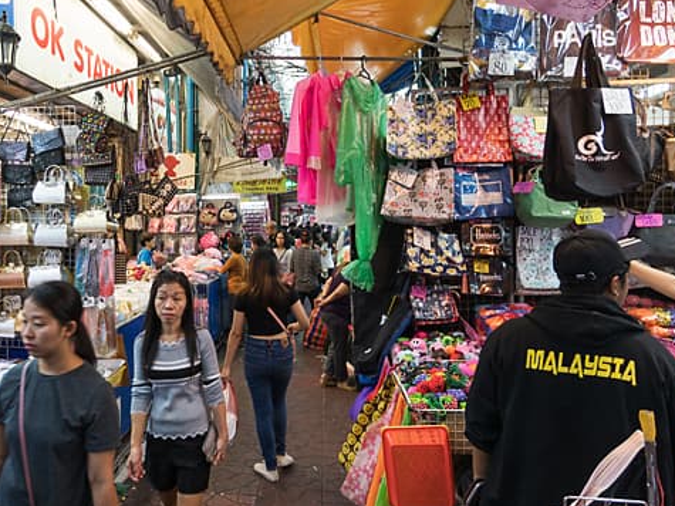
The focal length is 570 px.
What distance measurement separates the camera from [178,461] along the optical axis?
9.29 feet

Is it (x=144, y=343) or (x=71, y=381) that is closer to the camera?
(x=71, y=381)

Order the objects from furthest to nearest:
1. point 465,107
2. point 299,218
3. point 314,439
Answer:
point 299,218, point 314,439, point 465,107

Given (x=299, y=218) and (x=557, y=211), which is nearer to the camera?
(x=557, y=211)

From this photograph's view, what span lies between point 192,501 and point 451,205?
264cm

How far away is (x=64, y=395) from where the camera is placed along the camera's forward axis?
77.2 inches

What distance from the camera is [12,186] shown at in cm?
425

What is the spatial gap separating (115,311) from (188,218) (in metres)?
5.52

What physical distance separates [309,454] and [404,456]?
2.60m

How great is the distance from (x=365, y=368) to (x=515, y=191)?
1.82m

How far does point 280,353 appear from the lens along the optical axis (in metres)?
4.51

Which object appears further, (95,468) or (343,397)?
(343,397)

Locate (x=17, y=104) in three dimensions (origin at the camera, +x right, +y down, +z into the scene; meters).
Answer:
(-2.86, -1.33, 4.68)

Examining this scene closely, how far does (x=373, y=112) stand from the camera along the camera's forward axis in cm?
443

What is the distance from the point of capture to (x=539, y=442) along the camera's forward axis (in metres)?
2.19

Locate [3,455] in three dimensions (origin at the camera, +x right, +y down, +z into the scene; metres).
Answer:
(-1.30, 0.79, 2.00)

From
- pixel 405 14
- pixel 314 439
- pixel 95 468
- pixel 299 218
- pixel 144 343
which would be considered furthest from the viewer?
pixel 299 218

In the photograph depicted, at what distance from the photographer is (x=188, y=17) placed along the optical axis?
2963 mm

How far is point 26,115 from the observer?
685cm

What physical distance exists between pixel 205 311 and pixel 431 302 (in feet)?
14.2

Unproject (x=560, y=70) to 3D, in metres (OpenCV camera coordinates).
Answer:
(1.57, -1.33, 4.57)

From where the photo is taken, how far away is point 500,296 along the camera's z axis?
176 inches

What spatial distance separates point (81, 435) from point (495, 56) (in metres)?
3.71
